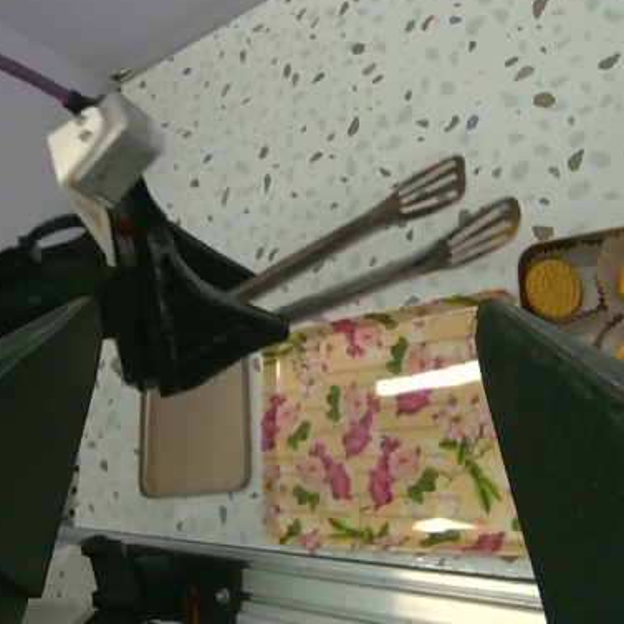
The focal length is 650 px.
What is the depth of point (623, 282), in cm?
49.3
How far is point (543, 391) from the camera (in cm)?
10.9
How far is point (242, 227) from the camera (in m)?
0.824
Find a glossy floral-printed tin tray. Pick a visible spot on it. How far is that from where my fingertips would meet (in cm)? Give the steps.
Where the fingertips would meet: pixel (286, 315), depth ≈ 14.9 cm
Glossy floral-printed tin tray: pixel (381, 454), depth ≈ 60.6 cm
Ahead = object depth − fingertip depth = 60.6 − 14.9 = 45.7 cm
Right of the fingertips ≈ 8.4 cm
Down from the fingertips ≈ 18.5 cm
Straight-line distance = √(ahead² + right² + down²) = √(45.7² + 8.4² + 18.5²) = 50.0 cm
